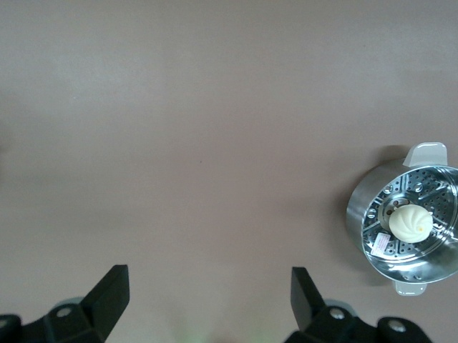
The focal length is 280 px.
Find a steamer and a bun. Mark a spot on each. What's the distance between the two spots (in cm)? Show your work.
Steamer: pixel (361, 214), depth ≈ 53.3 cm
Bun: pixel (408, 221), depth ≈ 54.9 cm
Offset across the image ≈ 10.5 cm
Depth offset = 54.9 − 53.3 = 1.6 cm
Total distance = √(offset across the image² + depth offset²) = √(10.5² + 1.6²) = 10.6 cm
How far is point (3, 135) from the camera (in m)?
0.560
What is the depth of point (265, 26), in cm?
50.6
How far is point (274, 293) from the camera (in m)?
0.648
